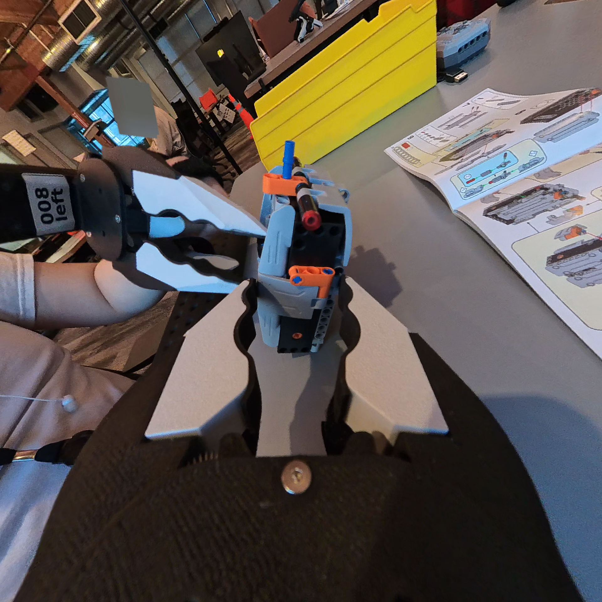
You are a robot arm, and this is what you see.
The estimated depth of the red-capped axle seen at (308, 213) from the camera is 10.8 centimetres.
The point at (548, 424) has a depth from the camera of 10.8 centimetres.
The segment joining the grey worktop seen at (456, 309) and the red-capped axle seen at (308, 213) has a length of 11.5 centimetres.
